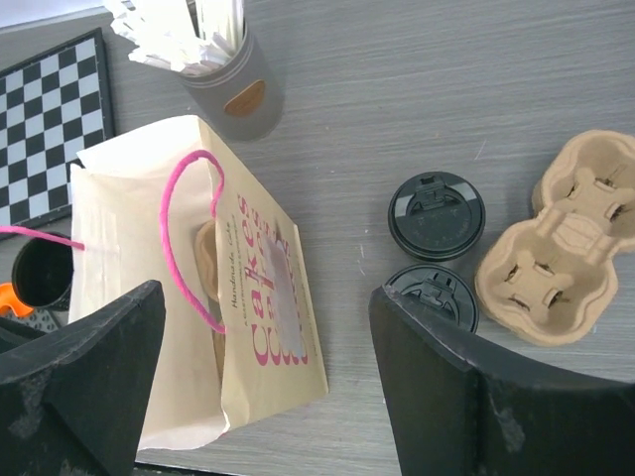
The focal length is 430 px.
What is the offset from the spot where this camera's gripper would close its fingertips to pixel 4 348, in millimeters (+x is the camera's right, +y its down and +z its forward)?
(-161, 44, 79)

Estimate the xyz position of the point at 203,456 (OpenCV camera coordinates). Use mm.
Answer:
(-136, 263, 499)

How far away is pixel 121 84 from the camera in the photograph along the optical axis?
0.667 meters

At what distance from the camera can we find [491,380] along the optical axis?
0.236 ft

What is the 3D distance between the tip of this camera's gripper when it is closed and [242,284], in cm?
14.8

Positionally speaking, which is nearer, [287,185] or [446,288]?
[446,288]

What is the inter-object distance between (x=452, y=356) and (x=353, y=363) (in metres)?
0.429

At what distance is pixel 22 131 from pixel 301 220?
0.495 m

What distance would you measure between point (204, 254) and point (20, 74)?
0.531 m

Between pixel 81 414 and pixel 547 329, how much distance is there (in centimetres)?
43.4

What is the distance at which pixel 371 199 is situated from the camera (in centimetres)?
54.5

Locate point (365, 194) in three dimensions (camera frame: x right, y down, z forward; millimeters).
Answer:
(59, -54, 548)

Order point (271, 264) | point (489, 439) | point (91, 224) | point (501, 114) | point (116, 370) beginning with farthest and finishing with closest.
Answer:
point (501, 114) > point (271, 264) > point (91, 224) > point (116, 370) > point (489, 439)

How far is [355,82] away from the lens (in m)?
0.591

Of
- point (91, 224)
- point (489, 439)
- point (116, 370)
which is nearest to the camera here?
point (489, 439)

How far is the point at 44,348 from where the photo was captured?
8.3 cm

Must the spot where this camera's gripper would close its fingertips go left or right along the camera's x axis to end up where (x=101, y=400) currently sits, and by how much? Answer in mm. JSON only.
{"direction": "left", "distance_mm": 30}

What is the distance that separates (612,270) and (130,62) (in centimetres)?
70.3

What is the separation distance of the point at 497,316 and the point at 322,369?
0.194 metres

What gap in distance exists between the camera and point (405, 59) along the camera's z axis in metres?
0.587

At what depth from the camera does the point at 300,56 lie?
61.9 centimetres

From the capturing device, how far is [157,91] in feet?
2.131

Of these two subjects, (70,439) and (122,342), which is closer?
(70,439)

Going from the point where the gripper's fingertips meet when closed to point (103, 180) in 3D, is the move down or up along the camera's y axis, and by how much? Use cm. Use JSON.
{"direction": "up", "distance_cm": 6.6}

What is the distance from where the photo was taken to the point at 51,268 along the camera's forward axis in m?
0.504

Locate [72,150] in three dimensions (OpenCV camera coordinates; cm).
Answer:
(-37.7, -13.6, 62.6)

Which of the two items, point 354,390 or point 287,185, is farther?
point 287,185
